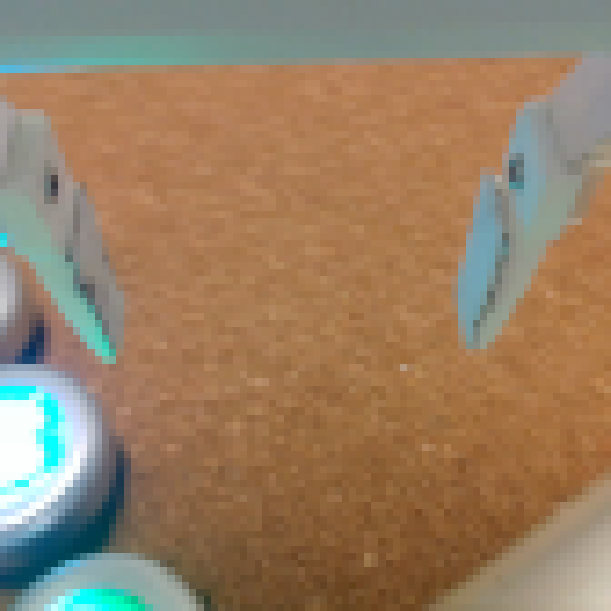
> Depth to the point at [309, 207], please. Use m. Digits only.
0.356
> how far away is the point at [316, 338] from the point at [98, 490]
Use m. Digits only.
0.106
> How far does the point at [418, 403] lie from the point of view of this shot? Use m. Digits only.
0.297
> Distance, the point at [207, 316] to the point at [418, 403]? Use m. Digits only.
0.094
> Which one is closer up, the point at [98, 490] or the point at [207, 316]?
point at [98, 490]
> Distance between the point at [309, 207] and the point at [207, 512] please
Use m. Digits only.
0.151
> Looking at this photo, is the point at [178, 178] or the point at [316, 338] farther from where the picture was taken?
point at [178, 178]
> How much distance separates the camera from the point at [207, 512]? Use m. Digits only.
0.272
